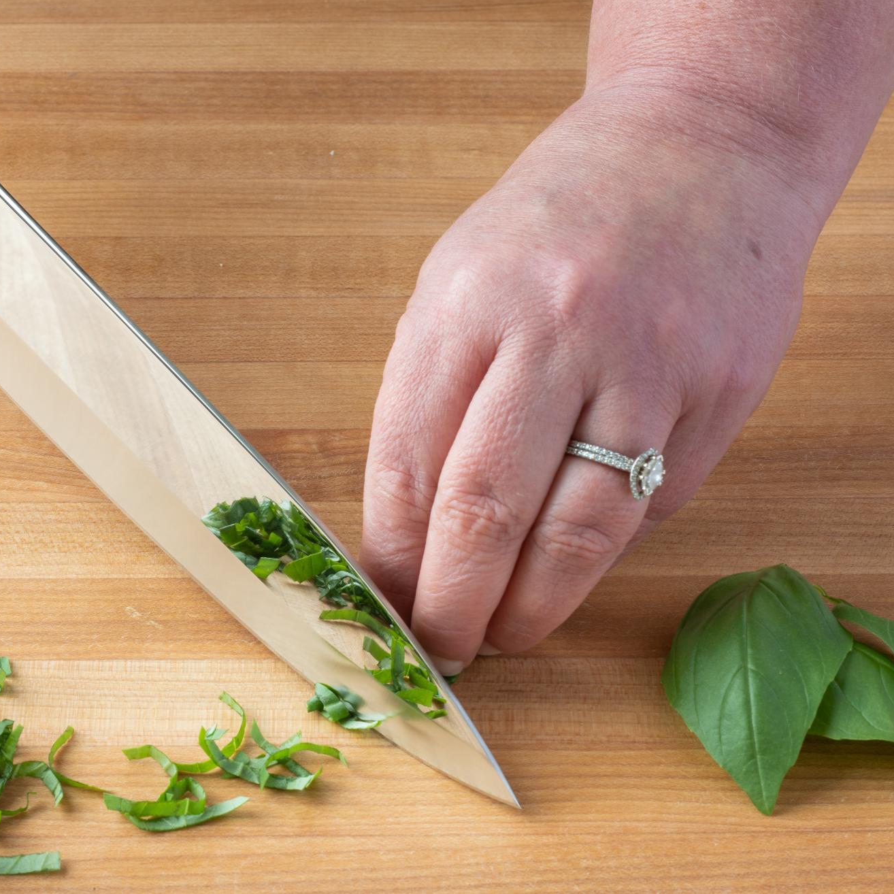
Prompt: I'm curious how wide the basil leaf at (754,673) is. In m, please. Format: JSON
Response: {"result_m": 0.036}

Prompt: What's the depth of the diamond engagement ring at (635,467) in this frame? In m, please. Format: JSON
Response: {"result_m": 0.368}

